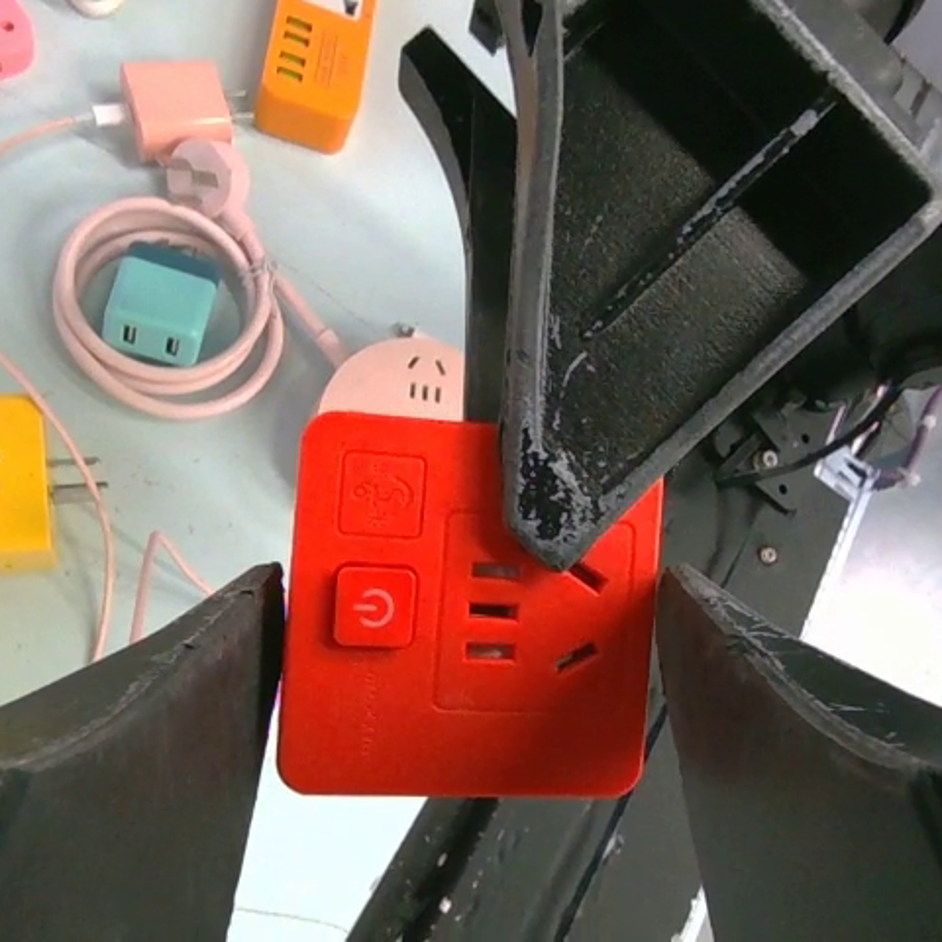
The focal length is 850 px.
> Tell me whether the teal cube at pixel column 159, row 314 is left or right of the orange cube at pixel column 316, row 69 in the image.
left
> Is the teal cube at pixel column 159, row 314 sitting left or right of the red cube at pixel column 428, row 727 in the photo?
left
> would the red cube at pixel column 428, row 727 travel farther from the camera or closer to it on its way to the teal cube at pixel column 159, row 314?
farther
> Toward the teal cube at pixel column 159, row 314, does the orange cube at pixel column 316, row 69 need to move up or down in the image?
down
